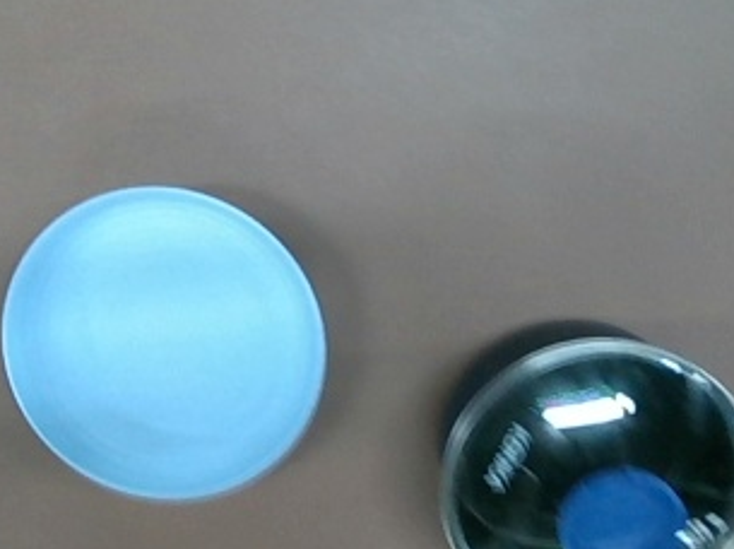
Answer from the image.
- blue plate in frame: YES.
